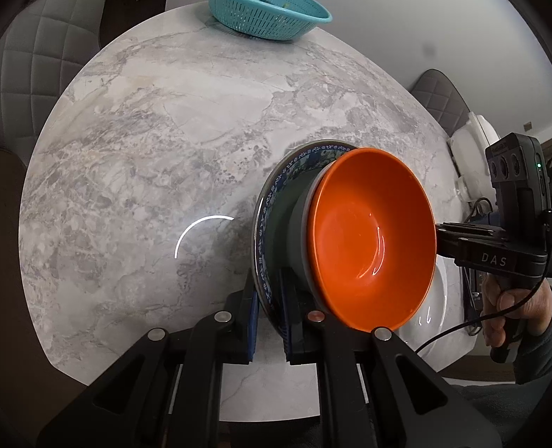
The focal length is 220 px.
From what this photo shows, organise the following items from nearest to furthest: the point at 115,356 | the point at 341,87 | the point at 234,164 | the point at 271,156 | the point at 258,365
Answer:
the point at 115,356 → the point at 258,365 → the point at 234,164 → the point at 271,156 → the point at 341,87

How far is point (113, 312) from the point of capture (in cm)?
13.4

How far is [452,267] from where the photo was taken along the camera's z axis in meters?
0.368

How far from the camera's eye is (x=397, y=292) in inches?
5.18

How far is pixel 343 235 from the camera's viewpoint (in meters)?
0.142

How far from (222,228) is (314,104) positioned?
0.229 metres

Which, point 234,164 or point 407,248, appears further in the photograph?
point 234,164

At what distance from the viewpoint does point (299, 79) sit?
28.6cm

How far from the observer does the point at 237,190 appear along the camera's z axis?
0.205 meters

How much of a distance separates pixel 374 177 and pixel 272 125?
0.501 ft

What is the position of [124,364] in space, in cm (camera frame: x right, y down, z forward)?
(-5.0, 4.7, 4.7)

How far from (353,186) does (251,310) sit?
10.5cm

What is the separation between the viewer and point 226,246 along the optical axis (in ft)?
0.622

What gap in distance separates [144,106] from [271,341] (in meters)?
0.280

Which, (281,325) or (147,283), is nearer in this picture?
(281,325)

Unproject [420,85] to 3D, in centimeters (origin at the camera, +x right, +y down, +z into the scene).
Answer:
(75.7, -70.7, 75.8)

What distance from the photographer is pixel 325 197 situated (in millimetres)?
133

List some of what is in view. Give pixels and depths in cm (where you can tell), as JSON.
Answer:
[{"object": "teal slotted basket", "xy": [272, 15]}, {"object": "white plate", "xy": [433, 303], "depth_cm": 27.7}, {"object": "marble table", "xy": [153, 134], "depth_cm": 18.0}, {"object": "orange bowl", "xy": [370, 236], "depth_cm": 15.0}, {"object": "blue-patterned plate", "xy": [267, 219], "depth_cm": 11.8}]
